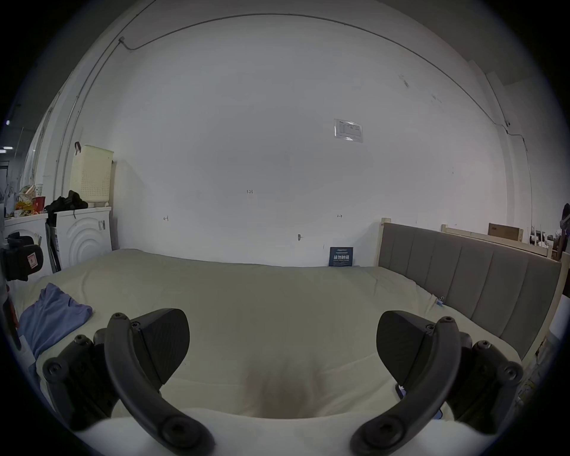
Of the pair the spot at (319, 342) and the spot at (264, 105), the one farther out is the spot at (264, 105).
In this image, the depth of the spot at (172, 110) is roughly 37.2 inches.
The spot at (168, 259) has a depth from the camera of 37.8 inches.
